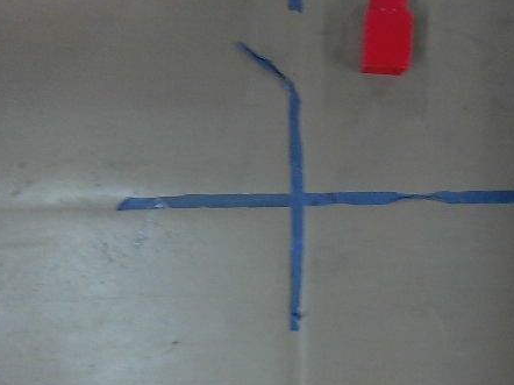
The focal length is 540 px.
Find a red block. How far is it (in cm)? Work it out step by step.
Position in the image: (388, 20)
Edges: (365, 26), (412, 29)
Size in pixels = √((412 - 365)² + (29 - 26)²) = 47 px
Actual size ≈ 3.1 cm
Distance from the camera = focal length · actual size / size in pixels = 540 · 3.1 / 47 = 35.6 cm
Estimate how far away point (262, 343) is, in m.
0.422
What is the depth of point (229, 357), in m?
0.423
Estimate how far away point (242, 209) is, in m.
0.406
